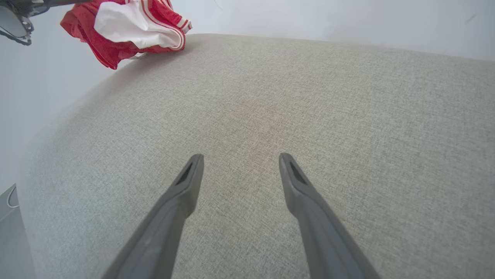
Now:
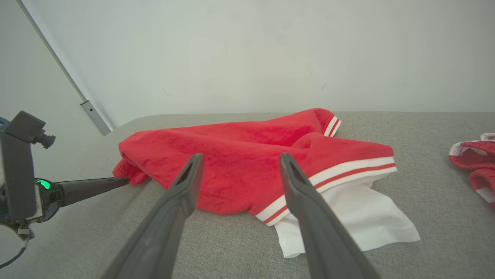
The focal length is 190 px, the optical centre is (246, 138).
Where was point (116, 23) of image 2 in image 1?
out of view
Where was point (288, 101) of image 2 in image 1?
[395, 35]
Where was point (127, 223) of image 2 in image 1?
[143, 186]
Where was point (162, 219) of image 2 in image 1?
on the gripper
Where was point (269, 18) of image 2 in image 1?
out of view
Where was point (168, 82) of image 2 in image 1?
out of view
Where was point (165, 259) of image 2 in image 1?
on the gripper
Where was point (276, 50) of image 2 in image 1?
out of view
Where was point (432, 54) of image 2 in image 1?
out of view
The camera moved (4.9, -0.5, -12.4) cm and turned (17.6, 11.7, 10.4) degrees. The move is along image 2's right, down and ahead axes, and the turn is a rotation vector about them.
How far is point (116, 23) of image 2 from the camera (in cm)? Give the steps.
In image 1: out of view, so can't triangulate
Depth by eye ≈ 63.6 cm
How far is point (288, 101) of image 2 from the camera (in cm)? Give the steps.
In image 1: (395, 35)
Lens distortion: too large to triangulate
Depth by eye ≈ 57.1 cm
